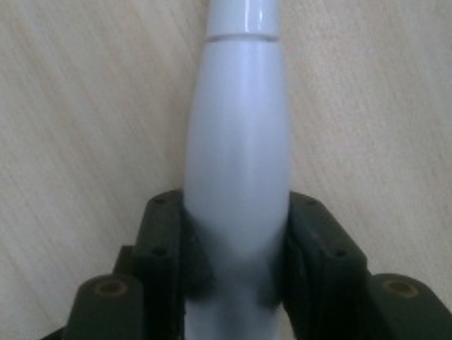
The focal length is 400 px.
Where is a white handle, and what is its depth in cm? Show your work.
Pixel: (237, 159)
Opposite edges: (184, 194), (288, 197)
Size in the image = √((288 - 184)² + (197 - 194)²) = 104 px
Real size ≈ 2.2 cm
Depth = focal length × real size / size in the image = 400 × 2.2 / 104 = 8.5 cm
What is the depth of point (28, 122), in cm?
10.8
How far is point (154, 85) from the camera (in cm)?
10.6
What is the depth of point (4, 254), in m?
0.12
